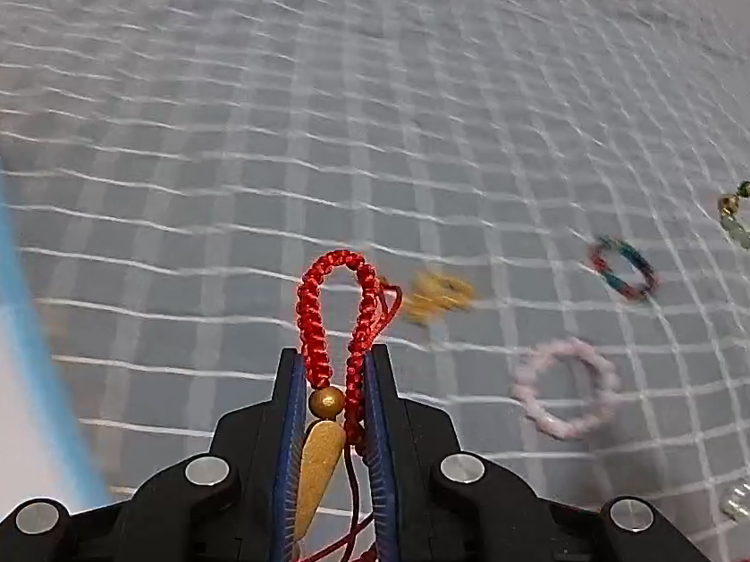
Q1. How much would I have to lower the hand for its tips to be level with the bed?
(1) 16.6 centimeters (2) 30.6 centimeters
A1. (1)

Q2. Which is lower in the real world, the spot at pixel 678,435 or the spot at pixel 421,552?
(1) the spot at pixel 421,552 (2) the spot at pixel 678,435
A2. (2)

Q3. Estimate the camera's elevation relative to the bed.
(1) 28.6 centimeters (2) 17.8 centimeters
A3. (1)

